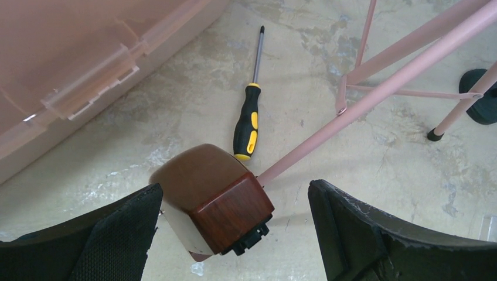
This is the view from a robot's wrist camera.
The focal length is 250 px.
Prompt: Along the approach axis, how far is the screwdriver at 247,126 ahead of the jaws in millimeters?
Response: The screwdriver at 247,126: 144 millimetres.

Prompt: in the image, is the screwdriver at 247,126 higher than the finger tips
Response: Yes.

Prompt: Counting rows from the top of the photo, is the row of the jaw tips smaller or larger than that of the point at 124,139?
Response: The row number is larger for the jaw tips.

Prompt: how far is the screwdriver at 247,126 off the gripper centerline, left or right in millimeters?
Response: Just about 2 millimetres to the right.

